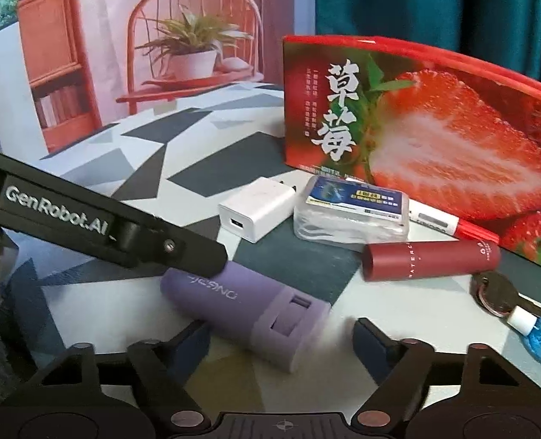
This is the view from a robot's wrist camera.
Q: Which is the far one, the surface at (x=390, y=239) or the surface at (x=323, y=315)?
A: The surface at (x=390, y=239)
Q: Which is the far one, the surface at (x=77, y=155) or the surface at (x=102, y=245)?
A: The surface at (x=77, y=155)
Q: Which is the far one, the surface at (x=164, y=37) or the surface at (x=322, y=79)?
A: The surface at (x=164, y=37)
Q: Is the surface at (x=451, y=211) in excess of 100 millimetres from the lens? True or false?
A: True
